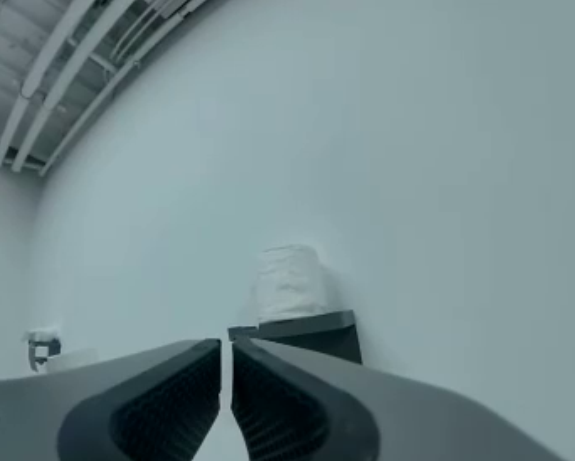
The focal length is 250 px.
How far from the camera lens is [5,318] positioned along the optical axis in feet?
3.45

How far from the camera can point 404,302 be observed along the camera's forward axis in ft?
1.19

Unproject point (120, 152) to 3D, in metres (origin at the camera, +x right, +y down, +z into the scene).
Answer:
(-0.710, -0.338, 0.902)

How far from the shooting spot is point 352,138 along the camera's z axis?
0.47 metres

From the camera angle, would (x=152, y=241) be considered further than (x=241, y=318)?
Yes

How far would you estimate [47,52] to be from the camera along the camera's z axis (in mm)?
780

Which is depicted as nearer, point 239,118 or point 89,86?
point 239,118

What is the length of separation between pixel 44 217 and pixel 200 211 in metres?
1.67

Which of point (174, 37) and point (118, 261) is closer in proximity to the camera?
point (118, 261)

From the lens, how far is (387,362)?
349 millimetres

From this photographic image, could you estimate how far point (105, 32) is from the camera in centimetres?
84.3

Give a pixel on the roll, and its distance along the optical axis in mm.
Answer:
(288, 281), 341 mm

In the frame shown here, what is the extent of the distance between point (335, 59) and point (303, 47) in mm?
119

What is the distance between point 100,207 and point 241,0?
108.2 cm

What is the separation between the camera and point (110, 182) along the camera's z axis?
0.87 meters

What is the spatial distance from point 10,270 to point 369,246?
90.46 inches

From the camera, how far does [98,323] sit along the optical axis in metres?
0.65

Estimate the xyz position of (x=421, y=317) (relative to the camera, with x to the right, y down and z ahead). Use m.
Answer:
(0.190, 0.121, 0.349)
